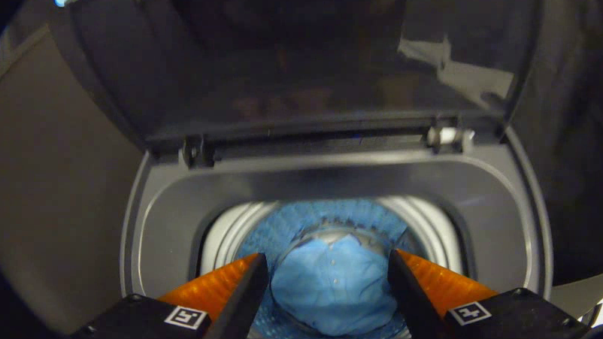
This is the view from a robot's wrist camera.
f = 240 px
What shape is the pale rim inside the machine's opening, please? It is rounded, like a ring.
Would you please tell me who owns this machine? Sorry, the photo can't show that.
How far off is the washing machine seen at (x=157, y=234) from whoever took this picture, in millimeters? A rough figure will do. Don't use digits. one hundred ninety-six millimetres
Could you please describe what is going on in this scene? A gripper with orange and black fingers is reaching toward the opening of a top-loading machine whose lid is raised. Light blue fabric-like material is between the fingers, above the machine's blue interior. The surroundings are fairly dark.
